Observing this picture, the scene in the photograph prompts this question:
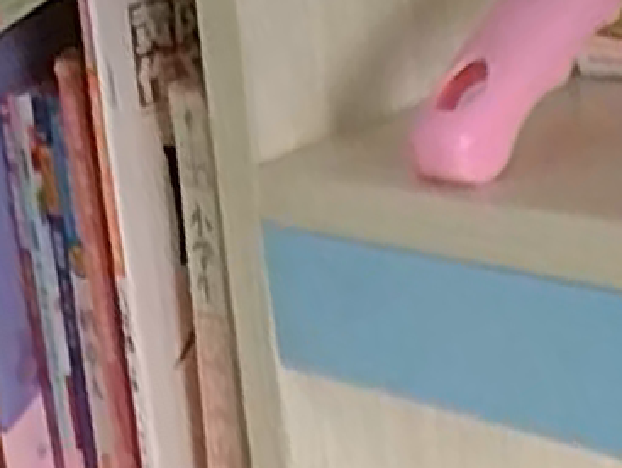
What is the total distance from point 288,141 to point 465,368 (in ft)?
0.264

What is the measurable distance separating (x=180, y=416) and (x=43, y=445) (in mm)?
125

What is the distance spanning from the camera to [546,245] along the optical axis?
290 mm

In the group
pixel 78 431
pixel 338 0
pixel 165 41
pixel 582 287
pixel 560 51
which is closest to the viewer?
pixel 582 287

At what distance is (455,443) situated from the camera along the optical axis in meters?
0.435

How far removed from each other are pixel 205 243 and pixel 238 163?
0.150 ft

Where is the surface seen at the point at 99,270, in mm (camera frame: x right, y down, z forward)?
(-73, 13, 464)

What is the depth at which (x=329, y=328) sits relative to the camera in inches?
13.59

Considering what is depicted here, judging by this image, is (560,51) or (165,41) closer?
(560,51)

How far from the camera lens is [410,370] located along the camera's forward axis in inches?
12.84

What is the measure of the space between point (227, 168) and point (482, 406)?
0.095 meters

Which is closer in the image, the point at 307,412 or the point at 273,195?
the point at 273,195

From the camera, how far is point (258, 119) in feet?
1.136

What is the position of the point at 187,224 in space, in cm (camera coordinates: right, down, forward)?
(-3.6, -0.3, 39.5)

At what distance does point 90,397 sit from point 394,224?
8.83 inches

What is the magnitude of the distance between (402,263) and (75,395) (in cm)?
23.7

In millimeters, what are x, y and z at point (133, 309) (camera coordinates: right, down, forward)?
(-55, 23, 418)

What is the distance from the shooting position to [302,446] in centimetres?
38.2

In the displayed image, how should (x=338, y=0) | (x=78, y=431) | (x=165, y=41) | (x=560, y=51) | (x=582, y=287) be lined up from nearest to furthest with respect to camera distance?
(x=582, y=287) → (x=560, y=51) → (x=338, y=0) → (x=165, y=41) → (x=78, y=431)

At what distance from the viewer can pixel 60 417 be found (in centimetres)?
52.9

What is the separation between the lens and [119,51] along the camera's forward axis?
39.2 centimetres

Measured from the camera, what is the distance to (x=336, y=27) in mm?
361

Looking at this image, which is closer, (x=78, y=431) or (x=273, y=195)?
(x=273, y=195)
